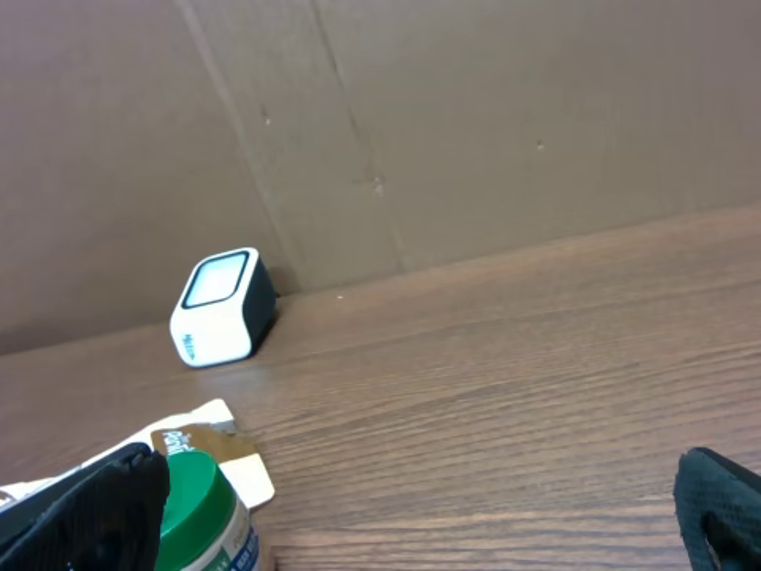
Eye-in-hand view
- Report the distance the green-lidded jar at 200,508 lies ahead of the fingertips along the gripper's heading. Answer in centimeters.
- Approx. 11.2 cm.
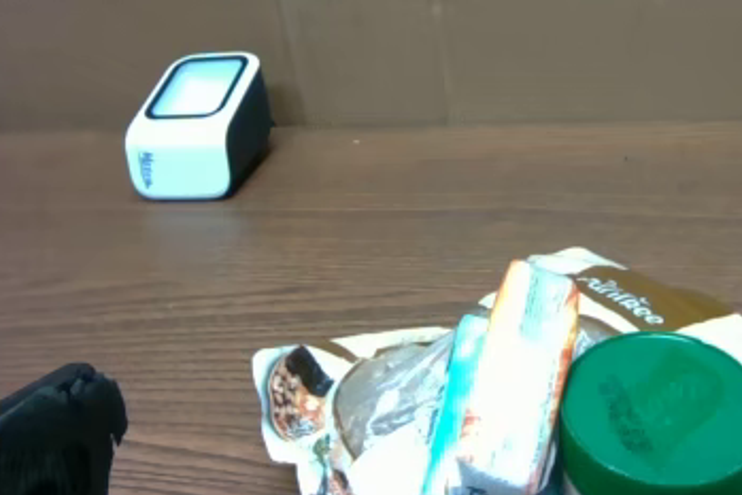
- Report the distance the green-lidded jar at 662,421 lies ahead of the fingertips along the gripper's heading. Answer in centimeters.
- Approx. 8.6 cm.
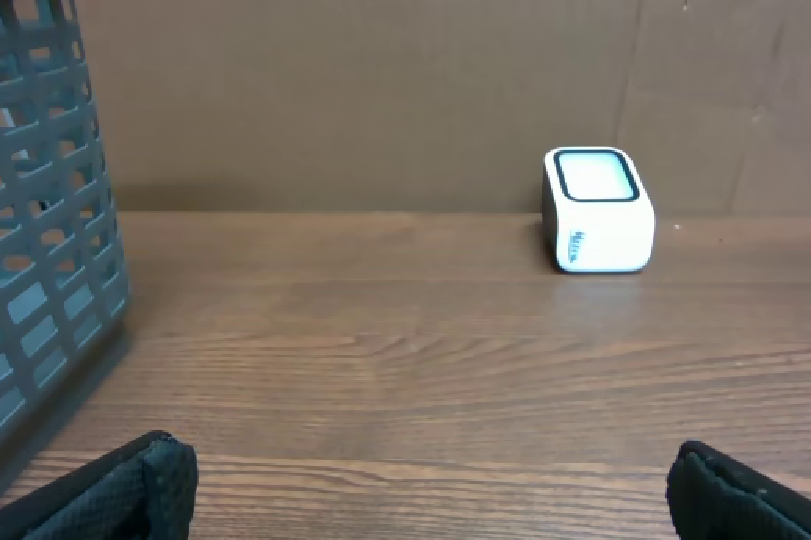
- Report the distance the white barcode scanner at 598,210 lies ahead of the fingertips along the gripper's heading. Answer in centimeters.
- Approx. 37.3 cm.
